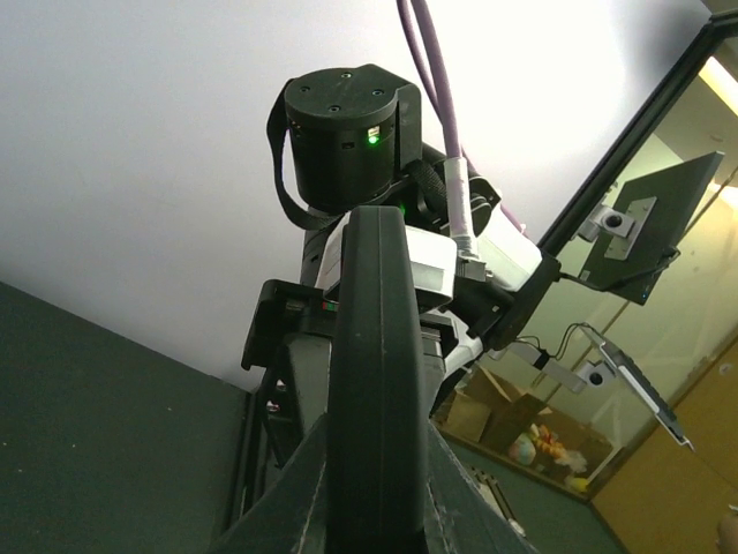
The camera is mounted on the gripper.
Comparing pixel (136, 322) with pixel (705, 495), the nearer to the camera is pixel (136, 322).
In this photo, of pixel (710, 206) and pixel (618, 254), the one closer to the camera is pixel (618, 254).
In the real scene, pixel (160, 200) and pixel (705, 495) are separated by 357.6 cm, point to point.
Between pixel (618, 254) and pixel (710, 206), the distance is 273.2 cm.
